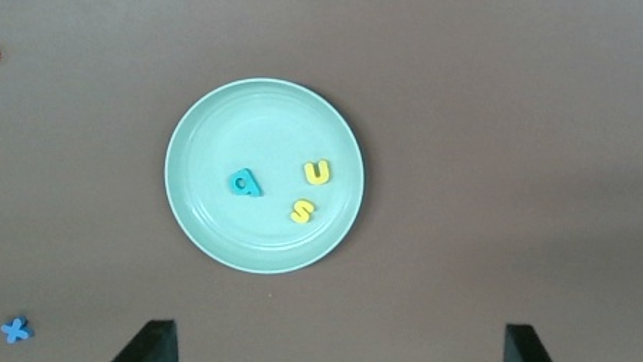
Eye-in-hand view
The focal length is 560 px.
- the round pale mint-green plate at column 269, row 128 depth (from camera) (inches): 22.2
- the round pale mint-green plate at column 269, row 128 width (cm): 19.8
